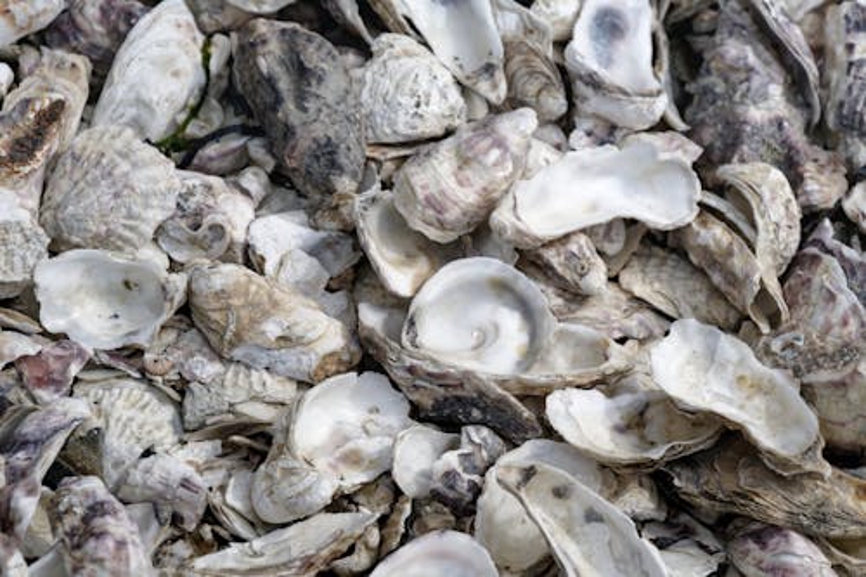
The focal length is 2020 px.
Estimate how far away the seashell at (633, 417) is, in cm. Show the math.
Endpoints: (547, 421), (720, 422)
Real span ≈ 6.6 cm
Span in the image = √((720 - 547)² + (422 - 421)²) = 173 px
Depth = focal length × real span / span in the image = 2020 × 6.6 / 173 = 77.1 cm
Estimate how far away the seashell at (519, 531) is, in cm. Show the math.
Endpoints: (587, 456), (498, 565)
Real span ≈ 5.2 cm
Span in the image = √((587 - 498)² + (565 - 456)²) = 141 px
Depth = focal length × real span / span in the image = 2020 × 5.2 / 141 = 74.5 cm
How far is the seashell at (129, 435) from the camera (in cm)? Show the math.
Endpoints: (81, 383), (116, 488)
Real span ≈ 4.3 cm
Span in the image = √((116 - 81)² + (488 - 383)²) = 111 px
Depth = focal length × real span / span in the image = 2020 × 4.3 / 111 = 78.3 cm
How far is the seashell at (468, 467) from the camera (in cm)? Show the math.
Endpoints: (488, 427), (442, 503)
Real span ≈ 3.3 cm
Span in the image = √((488 - 442)² + (503 - 427)²) = 89 px
Depth = focal length × real span / span in the image = 2020 × 3.3 / 89 = 74.9 cm
